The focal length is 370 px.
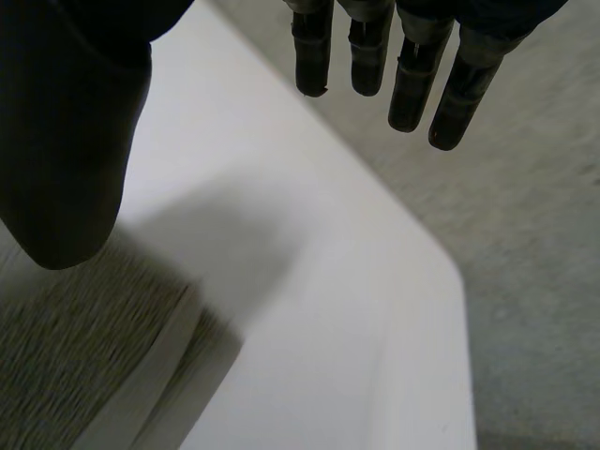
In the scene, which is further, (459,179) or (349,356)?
(459,179)

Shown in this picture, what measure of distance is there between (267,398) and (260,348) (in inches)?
1.13

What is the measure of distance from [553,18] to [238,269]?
1.489 feet

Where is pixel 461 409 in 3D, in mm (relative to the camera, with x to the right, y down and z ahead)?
(157, 179, 349)

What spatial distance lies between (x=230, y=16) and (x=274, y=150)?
0.27m

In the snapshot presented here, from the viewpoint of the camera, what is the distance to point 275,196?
0.33 metres

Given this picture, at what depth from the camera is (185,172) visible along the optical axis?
0.27 meters

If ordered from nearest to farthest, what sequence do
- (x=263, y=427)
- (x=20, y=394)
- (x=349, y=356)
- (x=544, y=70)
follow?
(x=20, y=394), (x=263, y=427), (x=349, y=356), (x=544, y=70)

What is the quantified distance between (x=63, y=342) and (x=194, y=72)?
303 mm

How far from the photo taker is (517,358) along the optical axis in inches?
24.36

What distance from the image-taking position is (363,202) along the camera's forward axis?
46.6 centimetres

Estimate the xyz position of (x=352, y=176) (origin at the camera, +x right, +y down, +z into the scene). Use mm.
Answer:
(74, -60, 494)

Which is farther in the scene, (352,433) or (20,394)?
(352,433)

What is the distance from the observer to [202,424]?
0.17 meters

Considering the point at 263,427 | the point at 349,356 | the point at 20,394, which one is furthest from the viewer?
the point at 349,356

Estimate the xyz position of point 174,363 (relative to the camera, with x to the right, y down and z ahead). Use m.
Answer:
(-0.058, 0.067, 0.174)

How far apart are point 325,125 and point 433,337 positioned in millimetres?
317

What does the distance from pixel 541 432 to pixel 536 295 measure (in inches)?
12.03

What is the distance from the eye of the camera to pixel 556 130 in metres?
0.46

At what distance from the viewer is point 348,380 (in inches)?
10.29

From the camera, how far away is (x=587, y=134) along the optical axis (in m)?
0.45

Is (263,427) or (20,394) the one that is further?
(263,427)

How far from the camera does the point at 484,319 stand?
60.7 cm
